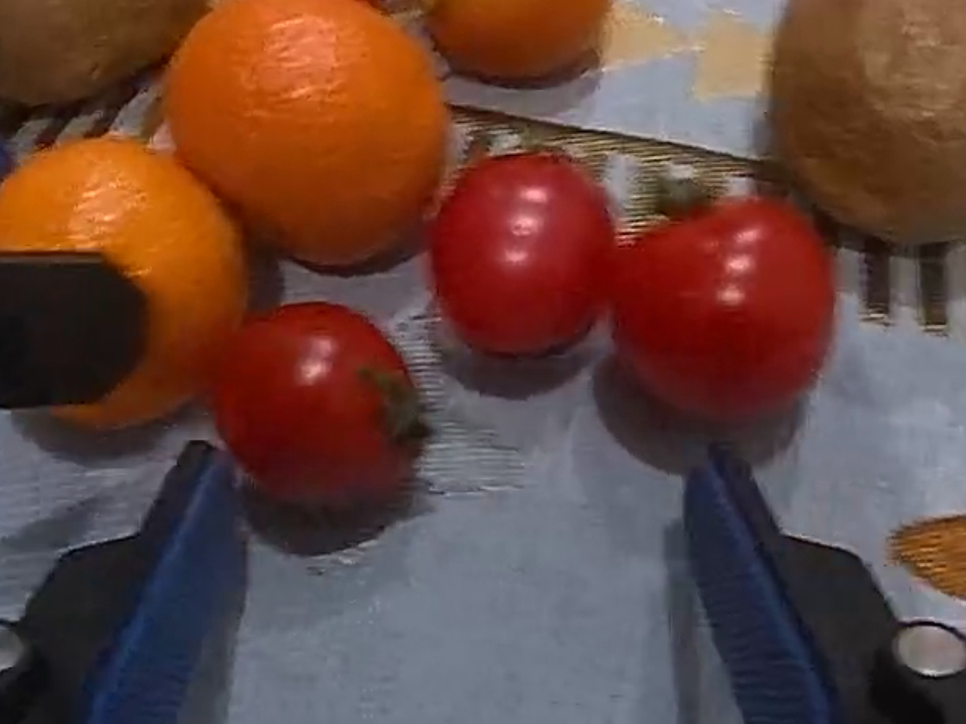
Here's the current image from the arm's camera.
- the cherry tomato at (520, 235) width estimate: 2.6 centimeters
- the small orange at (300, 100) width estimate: 4.5 centimeters
